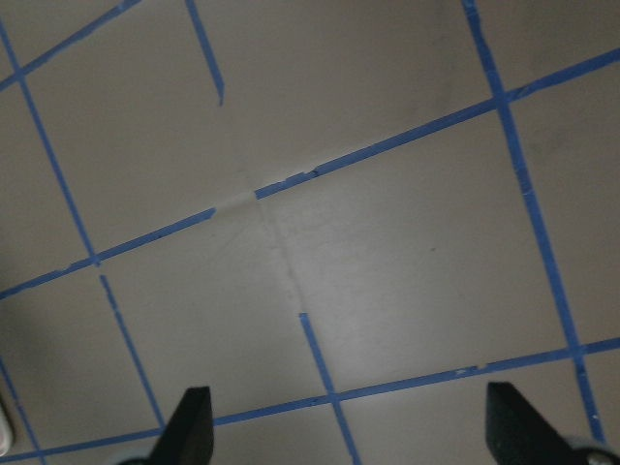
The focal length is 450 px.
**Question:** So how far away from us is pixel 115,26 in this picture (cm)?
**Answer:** Its depth is about 48.5 centimetres.

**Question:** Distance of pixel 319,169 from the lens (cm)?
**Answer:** The camera is 45.1 centimetres from pixel 319,169.

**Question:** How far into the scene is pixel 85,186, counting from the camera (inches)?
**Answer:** It's about 21.3 inches away.

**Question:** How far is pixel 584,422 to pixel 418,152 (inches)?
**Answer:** Best guess: 11.9 inches.

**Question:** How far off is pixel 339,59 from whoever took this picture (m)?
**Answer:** Estimated at 0.423 metres.

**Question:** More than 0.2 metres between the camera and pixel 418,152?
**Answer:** yes

